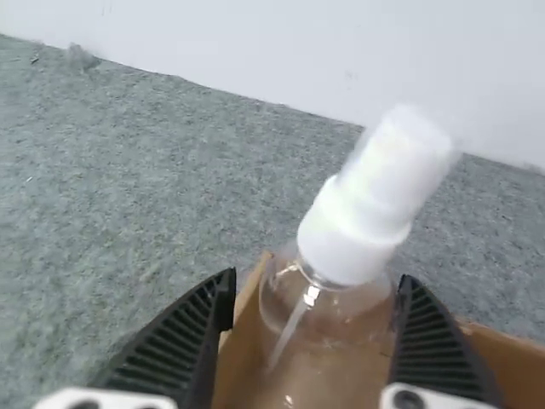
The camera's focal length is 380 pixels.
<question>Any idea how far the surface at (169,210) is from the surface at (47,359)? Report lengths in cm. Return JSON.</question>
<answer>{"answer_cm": 10.2}</answer>
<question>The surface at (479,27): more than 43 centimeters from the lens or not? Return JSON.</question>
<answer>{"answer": false}</answer>
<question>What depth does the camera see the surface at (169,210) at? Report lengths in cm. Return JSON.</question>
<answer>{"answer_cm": 24.6}</answer>
